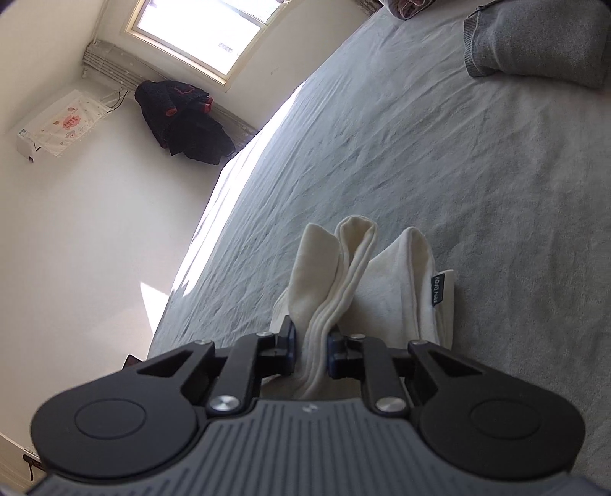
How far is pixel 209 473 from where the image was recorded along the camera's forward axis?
0.035 meters

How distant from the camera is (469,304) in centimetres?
16.7

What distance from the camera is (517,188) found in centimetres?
16.8

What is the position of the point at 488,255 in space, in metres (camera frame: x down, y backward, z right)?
(0.002, -0.171, 0.126)

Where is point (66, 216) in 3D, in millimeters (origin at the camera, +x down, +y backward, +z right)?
(-269, -1513, -1794)

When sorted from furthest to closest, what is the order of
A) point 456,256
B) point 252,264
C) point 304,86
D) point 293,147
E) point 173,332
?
point 304,86 > point 173,332 > point 293,147 > point 252,264 > point 456,256

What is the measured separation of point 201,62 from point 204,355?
3.063 metres

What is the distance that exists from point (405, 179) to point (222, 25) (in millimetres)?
2772

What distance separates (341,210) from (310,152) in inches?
11.30

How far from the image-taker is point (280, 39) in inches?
76.71

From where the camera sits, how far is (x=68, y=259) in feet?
4.739

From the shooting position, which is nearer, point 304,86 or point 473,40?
point 473,40

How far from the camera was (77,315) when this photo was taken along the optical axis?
1.360 m

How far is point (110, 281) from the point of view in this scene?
1634 millimetres

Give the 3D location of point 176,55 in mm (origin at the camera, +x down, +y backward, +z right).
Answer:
(-1951, -2063, -1305)

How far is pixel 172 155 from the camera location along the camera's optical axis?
236.5 centimetres

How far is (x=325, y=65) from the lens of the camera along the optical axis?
1.160 m

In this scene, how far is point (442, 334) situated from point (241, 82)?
2.834 metres

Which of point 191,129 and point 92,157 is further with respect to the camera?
point 191,129

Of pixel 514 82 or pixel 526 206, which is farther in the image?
pixel 514 82

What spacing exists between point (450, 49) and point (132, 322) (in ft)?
6.895

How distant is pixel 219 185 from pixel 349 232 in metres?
1.763

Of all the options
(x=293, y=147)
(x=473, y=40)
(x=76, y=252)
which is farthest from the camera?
(x=76, y=252)
